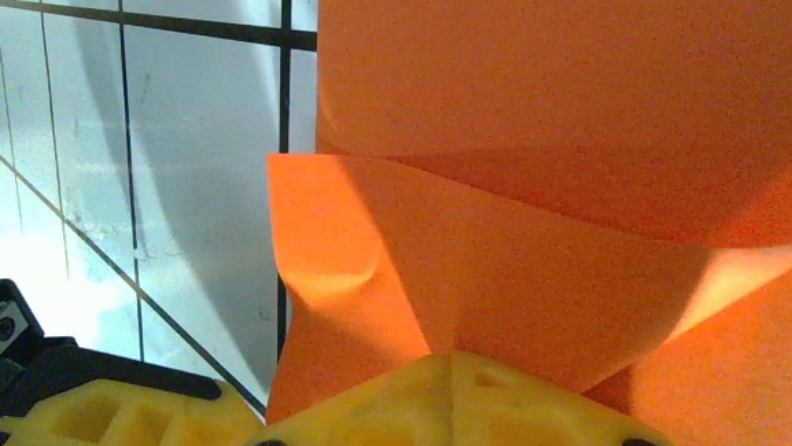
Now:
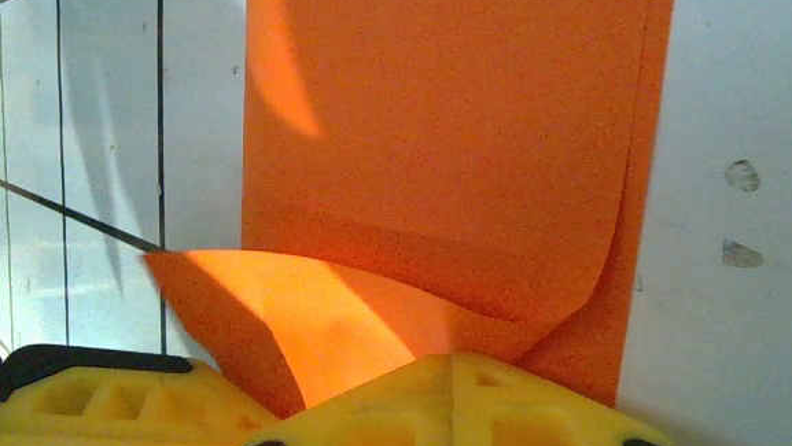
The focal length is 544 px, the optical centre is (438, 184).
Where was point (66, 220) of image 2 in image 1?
[125, 30]
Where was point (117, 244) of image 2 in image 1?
[205, 43]
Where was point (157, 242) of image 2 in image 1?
[277, 21]
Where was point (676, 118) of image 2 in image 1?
out of view
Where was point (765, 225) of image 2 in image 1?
out of view
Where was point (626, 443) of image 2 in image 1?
on the gripper
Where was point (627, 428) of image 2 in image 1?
on the gripper
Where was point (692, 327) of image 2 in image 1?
out of view
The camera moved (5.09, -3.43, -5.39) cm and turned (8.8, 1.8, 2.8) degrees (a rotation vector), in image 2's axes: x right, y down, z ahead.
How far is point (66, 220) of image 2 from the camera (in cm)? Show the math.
In image 1: (125, 30)
Lens distortion: small
Without the rotation = (125, 30) rotated by (-8.8, -1.8, -2.8) degrees = (106, 131)
Disparity in y = 131 - 220 = -89 px
Pixels from centre = 131 - 184 = -53 px
Depth = (focal length * move down - pixels from centre * move ahead) / disparity = (544 * (-3.43) - (-53) * (-5.39)) / (-89) = (-1865.92 - 285.67) / (-89) = -2151.59 / (-89) = 24.2 cm
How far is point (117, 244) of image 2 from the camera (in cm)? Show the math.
In image 1: (205, 43)
Lens distortion: small
Without the rotation = (205, 43) rotated by (-8.8, -1.8, -2.8) degrees = (186, 140)
Disparity in y = 140 - 244 = -104 px
Pixels from centre = 140 - 184 = -44 px
Depth = (focal length * move down - pixels from centre * move ahead) / disparity = (544 * (-3.43) - (-44) * (-5.39)) / (-104) = (-1865.92 - 237.16) / (-104) = -2103.08 / (-104) = 20.2 cm
